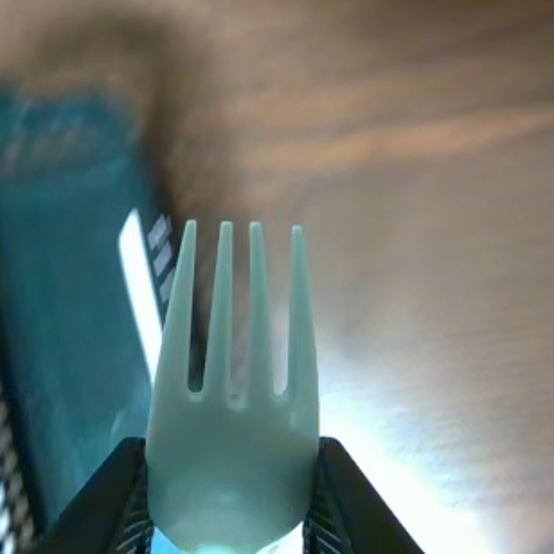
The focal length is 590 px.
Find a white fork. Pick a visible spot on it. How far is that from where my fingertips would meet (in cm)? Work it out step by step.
Where the fingertips would meet: at (223, 483), depth: about 9.5 cm
White fork: at (232, 452), depth: about 8.5 cm
Ahead = object depth - fingertip depth = 8.5 - 9.5 = -1.0 cm
Right of the fingertips: about 0.1 cm
Down from the fingertips: about -0.8 cm
Straight-line distance = sqrt(ahead^2 + right^2 + down^2) = sqrt((-1.0)^2 + 0.1^2 + (-0.8)^2) = 1.3 cm
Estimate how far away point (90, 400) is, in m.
0.31
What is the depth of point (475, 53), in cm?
26.9
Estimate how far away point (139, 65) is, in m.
0.30
